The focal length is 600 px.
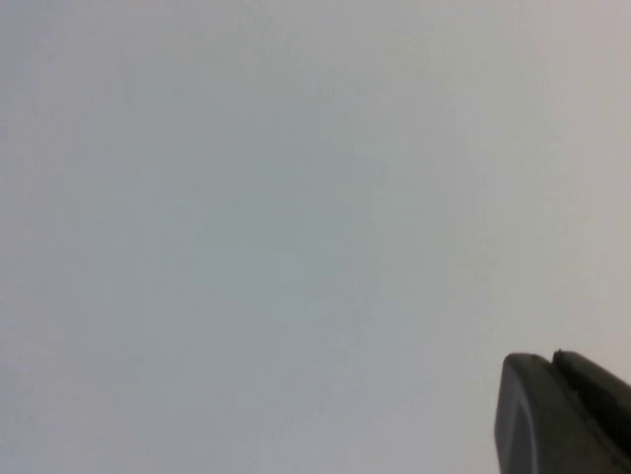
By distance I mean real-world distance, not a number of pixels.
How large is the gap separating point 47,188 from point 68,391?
0.408ft

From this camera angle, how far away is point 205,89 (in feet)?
1.18

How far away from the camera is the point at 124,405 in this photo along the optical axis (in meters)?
0.37

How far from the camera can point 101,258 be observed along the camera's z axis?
36.4 cm

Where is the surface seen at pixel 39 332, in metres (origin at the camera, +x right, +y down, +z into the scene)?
(-0.168, 0.054, 0.366)

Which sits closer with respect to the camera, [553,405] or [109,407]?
[553,405]

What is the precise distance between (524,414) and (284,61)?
0.30 metres

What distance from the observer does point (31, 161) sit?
35.6 centimetres

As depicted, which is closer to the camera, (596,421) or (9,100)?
(596,421)

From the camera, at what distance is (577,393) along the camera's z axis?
96 millimetres

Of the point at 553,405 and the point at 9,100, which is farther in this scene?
the point at 9,100

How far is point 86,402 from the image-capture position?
14.63 inches

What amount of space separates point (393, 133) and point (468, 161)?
0.05m

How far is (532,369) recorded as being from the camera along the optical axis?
4.08 inches

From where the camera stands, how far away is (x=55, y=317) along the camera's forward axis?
14.40 inches

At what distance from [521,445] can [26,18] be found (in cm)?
35.7

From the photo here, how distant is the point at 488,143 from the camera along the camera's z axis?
1.225 ft

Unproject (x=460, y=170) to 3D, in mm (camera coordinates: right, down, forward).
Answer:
(89, -45, 374)

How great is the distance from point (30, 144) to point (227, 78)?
0.12 m

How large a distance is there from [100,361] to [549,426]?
1.088ft

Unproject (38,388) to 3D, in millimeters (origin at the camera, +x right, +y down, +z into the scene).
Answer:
(-170, 89, 369)
